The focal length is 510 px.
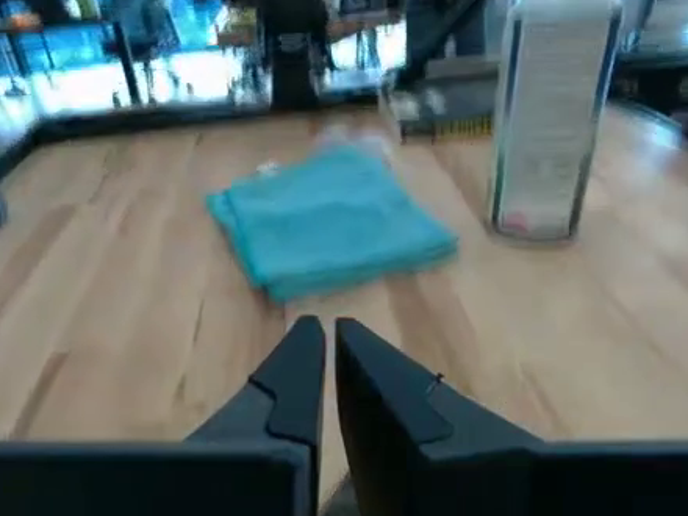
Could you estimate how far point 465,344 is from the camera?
263 mm

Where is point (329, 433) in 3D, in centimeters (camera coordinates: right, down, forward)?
(-0.7, 8.2, 23.8)

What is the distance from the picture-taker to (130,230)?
0.441 meters

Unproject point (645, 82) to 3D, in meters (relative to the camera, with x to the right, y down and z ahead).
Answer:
(0.404, -0.238, 0.732)

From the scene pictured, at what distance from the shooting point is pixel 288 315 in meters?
0.312

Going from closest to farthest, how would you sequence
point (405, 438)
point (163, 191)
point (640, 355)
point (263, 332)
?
1. point (405, 438)
2. point (640, 355)
3. point (263, 332)
4. point (163, 191)

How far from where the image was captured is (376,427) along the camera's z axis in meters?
0.074

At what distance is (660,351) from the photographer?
0.813 ft

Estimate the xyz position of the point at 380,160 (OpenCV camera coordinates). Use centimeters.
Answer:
(3.7, -10.4, 54.8)

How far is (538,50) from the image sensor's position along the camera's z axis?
1.075 ft

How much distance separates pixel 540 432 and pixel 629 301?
0.343 feet

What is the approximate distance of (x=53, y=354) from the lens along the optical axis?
302mm

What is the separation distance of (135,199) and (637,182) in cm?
45.4

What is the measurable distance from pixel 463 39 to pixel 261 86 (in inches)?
11.23

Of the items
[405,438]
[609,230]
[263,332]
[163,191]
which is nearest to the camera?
[405,438]

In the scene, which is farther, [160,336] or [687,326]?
[160,336]

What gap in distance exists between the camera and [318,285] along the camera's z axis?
336 mm

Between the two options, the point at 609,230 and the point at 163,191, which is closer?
the point at 609,230

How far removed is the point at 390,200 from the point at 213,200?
0.516 ft

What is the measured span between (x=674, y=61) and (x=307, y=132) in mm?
503

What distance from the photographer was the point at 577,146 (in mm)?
352

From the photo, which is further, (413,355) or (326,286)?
(326,286)

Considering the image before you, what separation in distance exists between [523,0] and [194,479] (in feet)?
1.162
